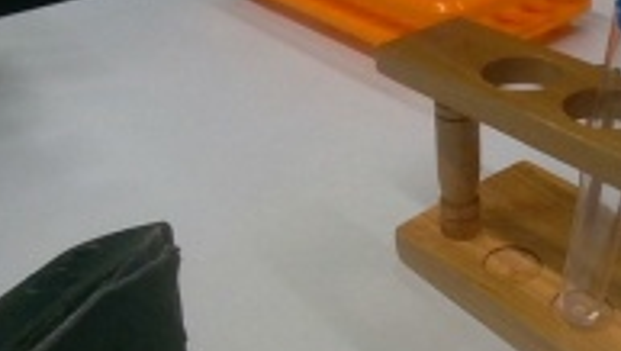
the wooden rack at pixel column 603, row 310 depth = 20 centimeters
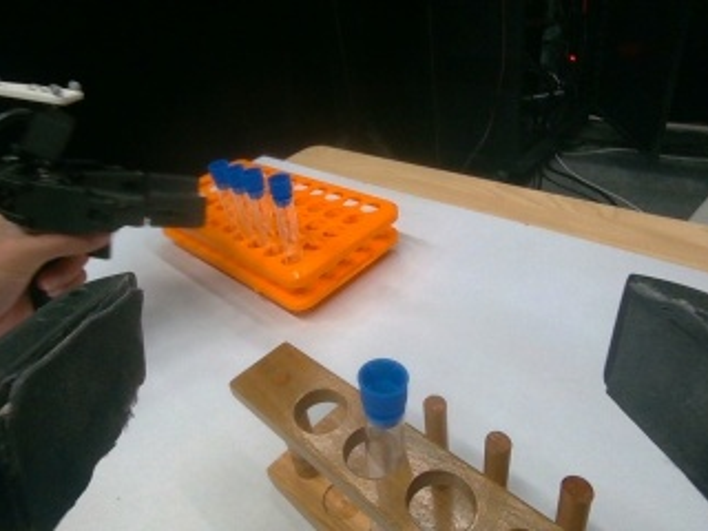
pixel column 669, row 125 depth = 190 centimeters
